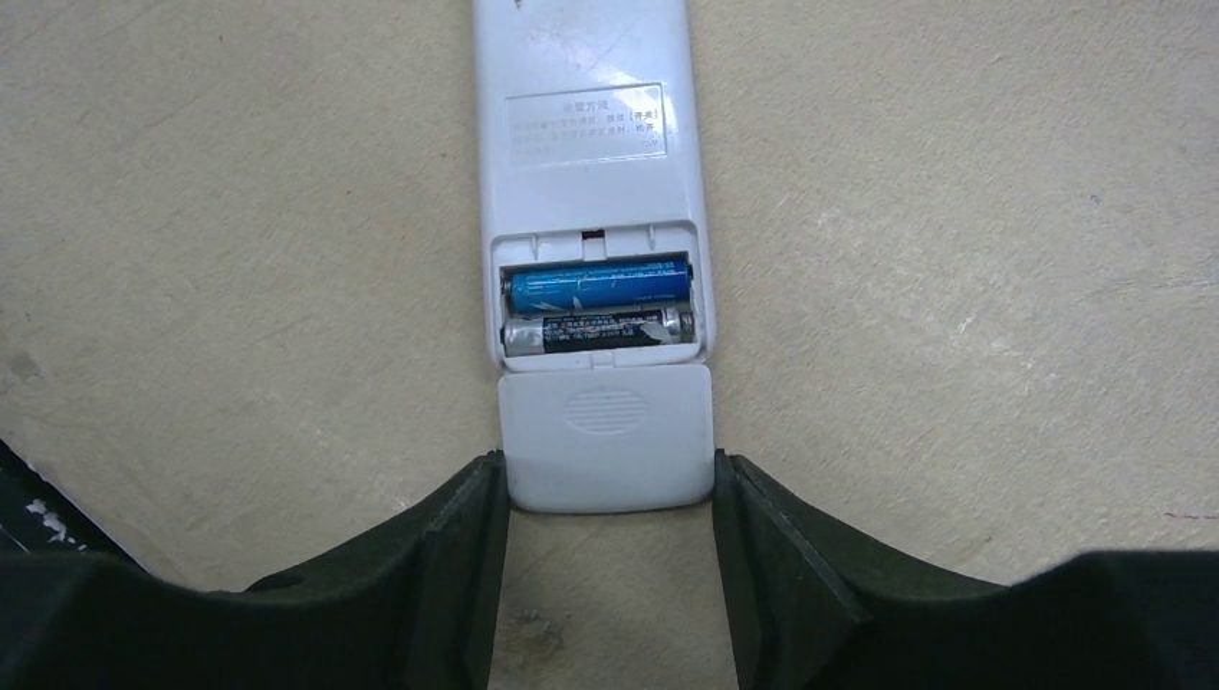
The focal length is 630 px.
i need the depth for the remote control near <582, 86>
Answer:
Measured from the camera, the remote control near <582, 86> is 15.0 centimeters away.
How far off is the blue battery near <597, 286> from whoever took this picture?
Answer:
The camera is separated from the blue battery near <597, 286> by 14.8 centimeters.
How wide should I open the fingers to get around the blue battery near <597, 286>?
Answer:
The width of the blue battery near <597, 286> is 1.1 centimeters.
How long would the blue battery near <597, 286> be if I held it up to a ruler?
Answer:
The true length of the blue battery near <597, 286>, not its pixel size, is 4.3 centimeters.
How far is the dark battery near <597, 332> from me, looking through this camera?
Answer:
The z-distance from the camera to the dark battery near <597, 332> is 14.6 centimeters.
what depth is the battery cover near <607, 431> at
Answer:
The battery cover near <607, 431> is at a depth of 14.2 centimeters.
